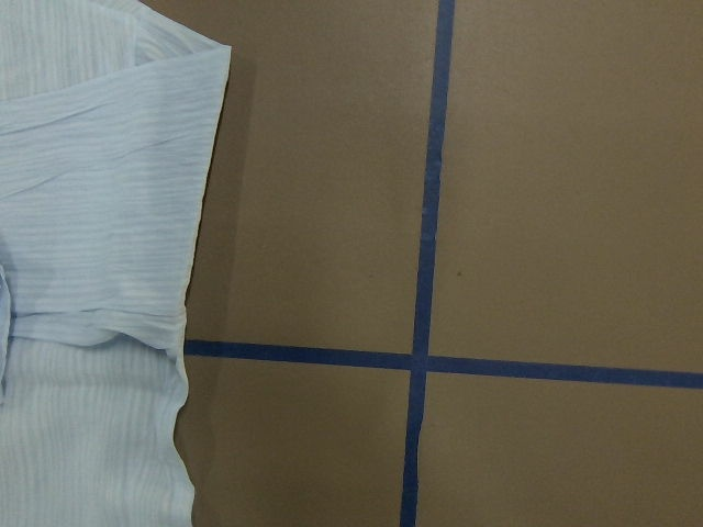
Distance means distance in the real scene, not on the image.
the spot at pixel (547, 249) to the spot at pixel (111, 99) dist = 28.5cm
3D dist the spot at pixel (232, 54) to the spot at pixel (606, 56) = 23.3cm
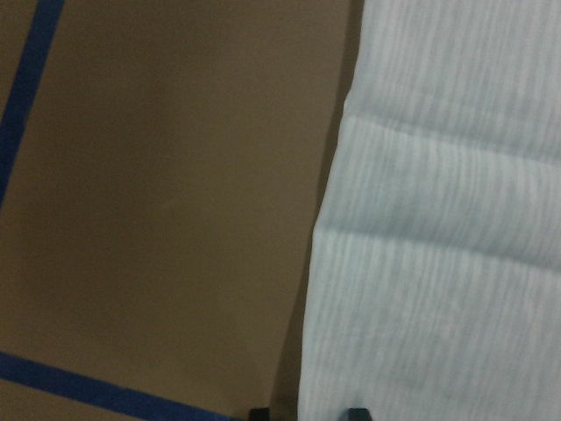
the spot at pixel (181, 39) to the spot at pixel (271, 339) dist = 11.9cm
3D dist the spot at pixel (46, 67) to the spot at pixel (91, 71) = 1.8cm
